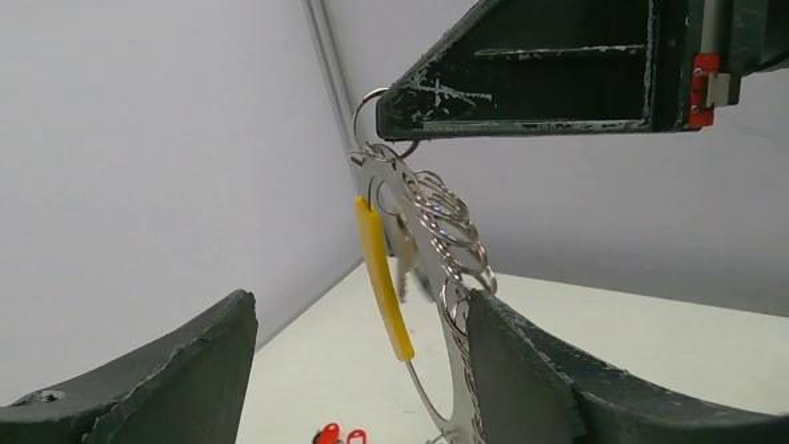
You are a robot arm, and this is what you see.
How far is the yellow tag located at column 369, row 224 from me, looking through this camera?
A) 3.9 inches B) 7.2 inches
=> B) 7.2 inches
